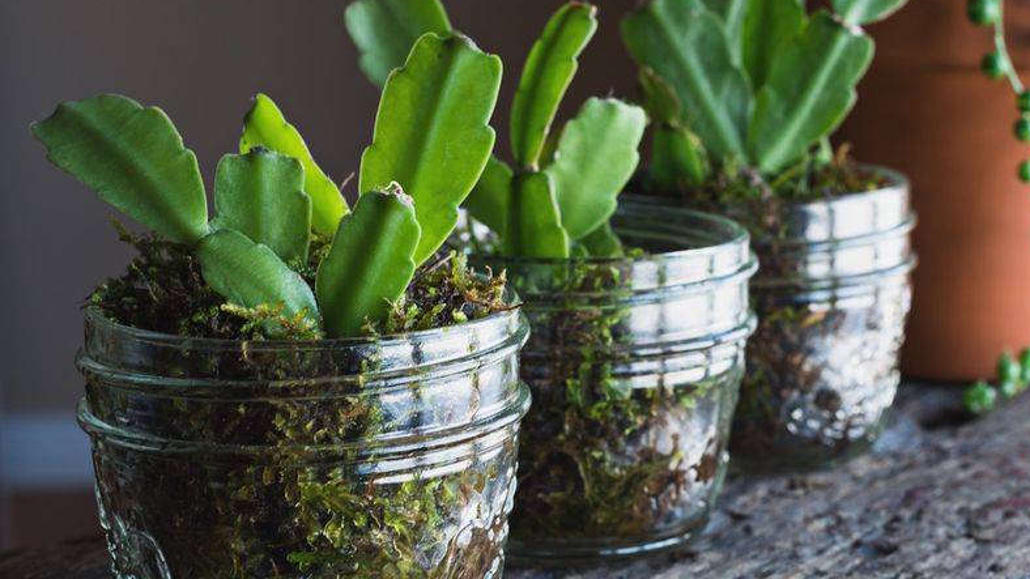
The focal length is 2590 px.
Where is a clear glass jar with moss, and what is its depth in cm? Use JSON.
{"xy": [628, 387], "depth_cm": 59.6}
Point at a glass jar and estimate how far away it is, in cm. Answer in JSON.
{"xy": [305, 452], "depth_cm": 53.2}
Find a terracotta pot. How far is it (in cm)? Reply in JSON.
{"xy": [983, 160], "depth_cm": 74.5}
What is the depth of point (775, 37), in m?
0.68
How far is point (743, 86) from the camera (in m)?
0.67
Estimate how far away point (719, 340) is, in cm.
60.7
